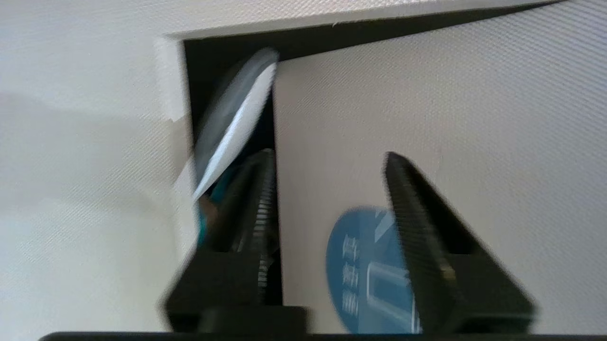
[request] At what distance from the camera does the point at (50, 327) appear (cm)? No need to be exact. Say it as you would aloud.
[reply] Nineteen centimetres.
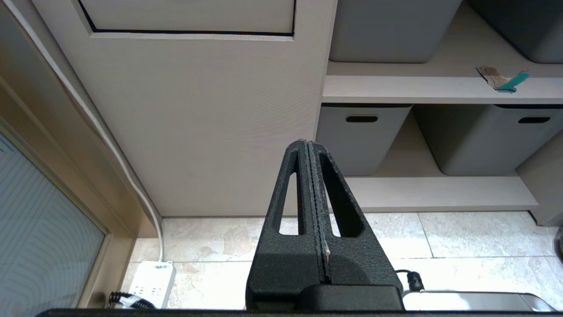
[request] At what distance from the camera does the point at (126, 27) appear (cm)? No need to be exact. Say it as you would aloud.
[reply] Forty-one centimetres.
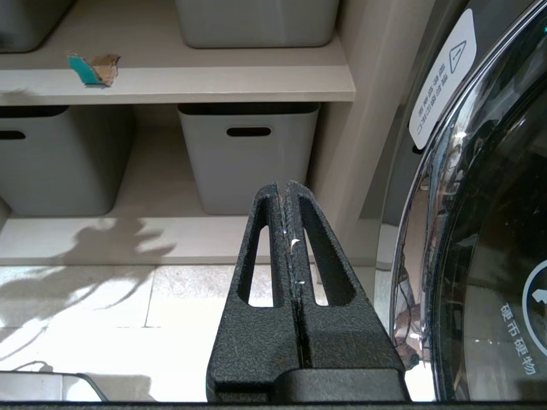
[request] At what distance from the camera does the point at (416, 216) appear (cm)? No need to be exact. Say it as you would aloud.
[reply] Twenty-nine centimetres.
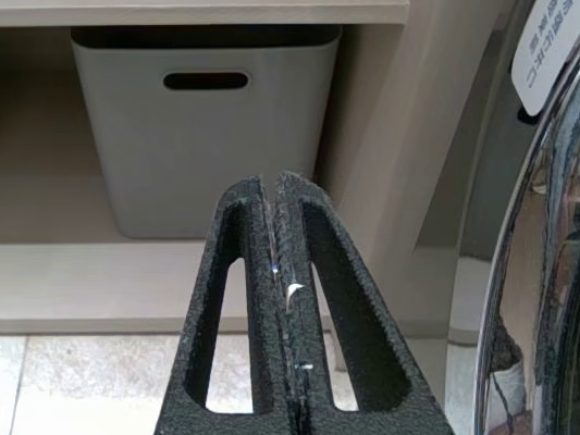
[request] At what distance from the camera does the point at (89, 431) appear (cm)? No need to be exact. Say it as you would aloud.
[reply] Seventy-four centimetres.
